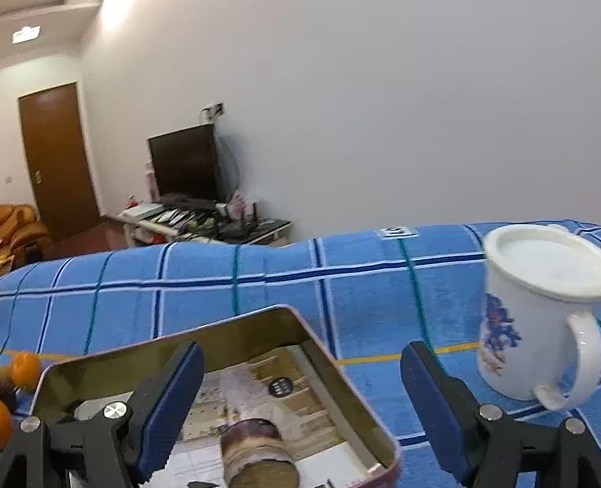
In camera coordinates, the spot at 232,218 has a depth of 1.599 m.
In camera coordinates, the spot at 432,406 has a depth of 0.081 m.
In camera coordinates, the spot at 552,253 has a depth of 0.168 m.
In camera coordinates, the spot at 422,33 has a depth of 0.901 m.
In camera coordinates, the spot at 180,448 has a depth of 0.165 m.
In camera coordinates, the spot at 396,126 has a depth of 1.117 m.
